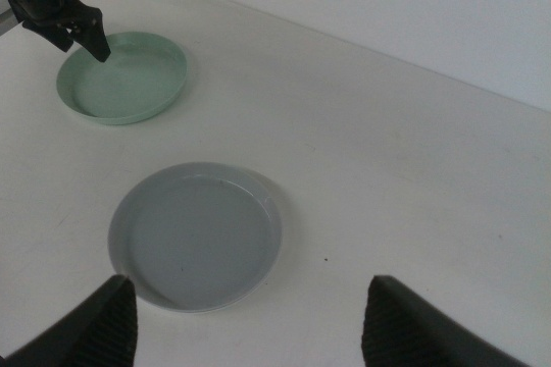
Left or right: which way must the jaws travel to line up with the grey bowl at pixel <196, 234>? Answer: Left
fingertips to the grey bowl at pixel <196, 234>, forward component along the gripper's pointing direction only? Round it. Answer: 35 centimeters
